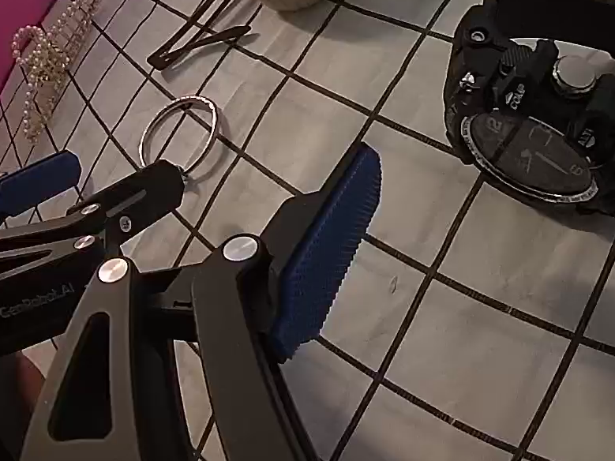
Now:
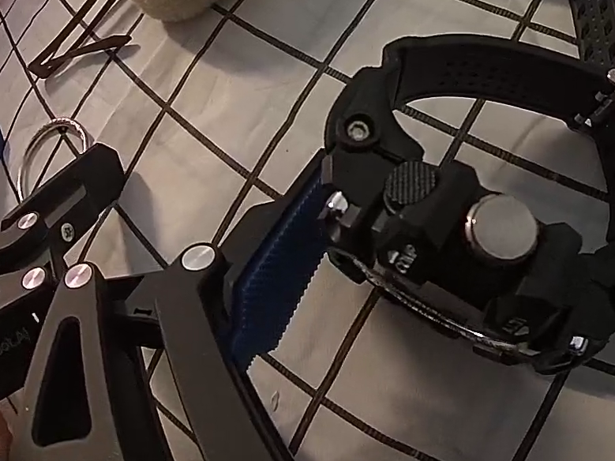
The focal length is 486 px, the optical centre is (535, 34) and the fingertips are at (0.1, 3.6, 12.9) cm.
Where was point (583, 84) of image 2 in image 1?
out of view
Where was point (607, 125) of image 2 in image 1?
out of view
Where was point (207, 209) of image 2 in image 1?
[333, 143]
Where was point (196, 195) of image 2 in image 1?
[323, 134]
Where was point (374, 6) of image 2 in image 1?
out of view
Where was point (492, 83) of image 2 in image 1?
[556, 25]
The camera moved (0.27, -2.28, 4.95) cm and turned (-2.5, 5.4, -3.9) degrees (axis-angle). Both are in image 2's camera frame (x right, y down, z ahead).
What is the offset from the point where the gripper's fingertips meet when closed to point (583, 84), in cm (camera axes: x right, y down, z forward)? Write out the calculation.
Match in image 1: out of view, so can't triangulate
Depth ≈ 11.0 cm
Right of the camera = (x - centre x) * depth / focal length = (583 - 535) * 11.0 / 486 = 1.1 cm
Down from the camera = (y - centre y) * depth / focal length = (84 - 34) * 11.0 / 486 = 1.1 cm
Offset = (right, down, depth) - fingertips = (1.1, 1.1, 11.0) - (0.1, 3.6, 12.9) = (1.0, -2.5, -1.9) cm
Between the fingers? no
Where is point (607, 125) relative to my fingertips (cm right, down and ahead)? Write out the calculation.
Match in image 1: out of view, so can't triangulate
Depth ≈ 11.3 cm
Right of the camera = (x - centre x) * depth / focal length = (607 - 535) * 11.3 / 486 = 1.7 cm
Down from the camera = (y - centre y) * depth / focal length = (125 - 34) * 11.3 / 486 = 2.1 cm
Offset = (right, down, depth) - fingertips = (1.7, 2.1, 11.3) - (0.1, 3.6, 12.9) = (1.6, -1.5, -1.6) cm
Between the fingers? no
